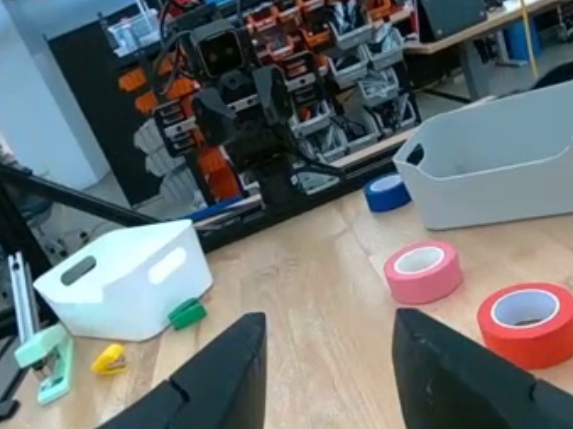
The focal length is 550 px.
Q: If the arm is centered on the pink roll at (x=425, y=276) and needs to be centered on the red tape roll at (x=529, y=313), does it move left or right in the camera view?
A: right
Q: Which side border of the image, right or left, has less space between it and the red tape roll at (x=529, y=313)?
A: right
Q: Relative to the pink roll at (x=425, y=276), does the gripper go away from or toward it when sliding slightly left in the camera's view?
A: away from
